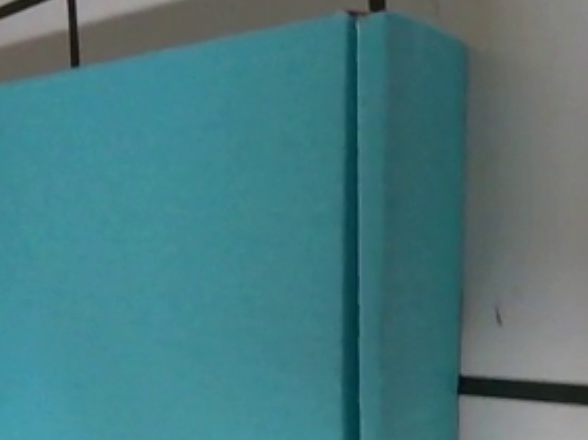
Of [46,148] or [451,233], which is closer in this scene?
[451,233]

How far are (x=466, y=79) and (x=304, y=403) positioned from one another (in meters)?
0.065

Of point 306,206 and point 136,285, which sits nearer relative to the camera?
point 306,206

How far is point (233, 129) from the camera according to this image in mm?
151

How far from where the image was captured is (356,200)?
13.4 centimetres

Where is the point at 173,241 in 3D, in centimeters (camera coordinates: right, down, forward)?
(-2.3, 0.5, 16.1)

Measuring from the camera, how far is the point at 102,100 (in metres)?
0.177

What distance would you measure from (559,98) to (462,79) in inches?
0.71

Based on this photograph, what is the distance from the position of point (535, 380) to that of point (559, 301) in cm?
1.5

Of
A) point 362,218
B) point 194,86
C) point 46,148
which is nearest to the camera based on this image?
point 362,218

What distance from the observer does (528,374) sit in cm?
14.1

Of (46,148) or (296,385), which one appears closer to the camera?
(296,385)

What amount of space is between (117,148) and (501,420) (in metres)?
0.094

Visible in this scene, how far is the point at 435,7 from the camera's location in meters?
0.156

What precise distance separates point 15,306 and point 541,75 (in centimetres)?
13.0

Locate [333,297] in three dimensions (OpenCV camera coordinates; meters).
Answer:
(0.007, 0.013, 0.135)

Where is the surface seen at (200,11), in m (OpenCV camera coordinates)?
(-0.021, -0.047, 0.198)

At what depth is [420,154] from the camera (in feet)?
0.456

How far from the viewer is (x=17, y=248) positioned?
19.8 cm

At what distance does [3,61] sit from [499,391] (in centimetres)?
18.3

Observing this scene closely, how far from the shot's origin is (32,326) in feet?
0.632

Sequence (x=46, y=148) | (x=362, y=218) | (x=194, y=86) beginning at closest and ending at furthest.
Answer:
(x=362, y=218)
(x=194, y=86)
(x=46, y=148)

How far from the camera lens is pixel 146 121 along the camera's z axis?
16.7 cm
